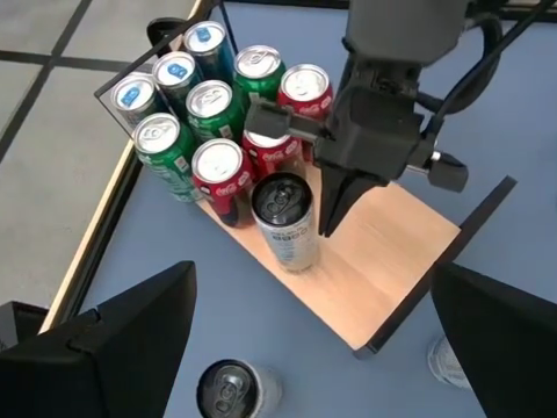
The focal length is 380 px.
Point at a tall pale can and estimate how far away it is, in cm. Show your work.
Pixel: (286, 221)
Edge pixels: (257, 225), (312, 218)
Size in pixels = sqrt((312 - 257)**2 + (225 - 218)**2) = 55 px
True size ~ 5.1 cm
Depth = focal length * true size / size in pixels = 380 * 5.1 / 55 = 35.2 cm
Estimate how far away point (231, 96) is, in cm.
43.3
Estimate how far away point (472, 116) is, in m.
0.57
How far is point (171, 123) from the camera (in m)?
0.43
